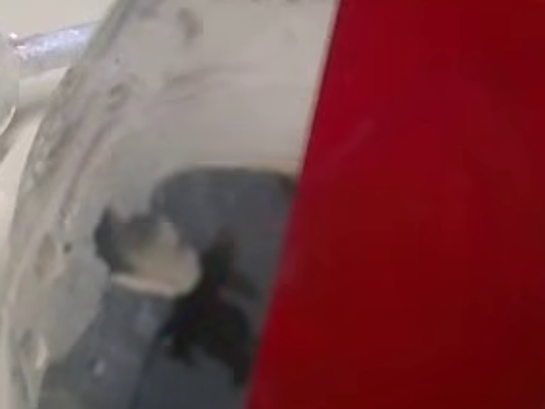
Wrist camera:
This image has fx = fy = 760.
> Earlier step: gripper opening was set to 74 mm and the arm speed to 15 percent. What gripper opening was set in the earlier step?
The gripper opening was set to 74 mm.
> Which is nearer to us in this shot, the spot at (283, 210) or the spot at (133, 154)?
The spot at (283, 210)
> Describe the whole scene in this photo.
A blurry close-up shows what looks like a cloudy, see-through container with dark grey, black and pale shapes in it. A smooth, plain red surface with a slanted edge fills the right side and blocks part of the view.
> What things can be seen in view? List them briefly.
Plain red surface, cloudy see-through container, dark grey and black shapes, pale lump
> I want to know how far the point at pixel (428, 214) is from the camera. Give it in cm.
6.4 cm
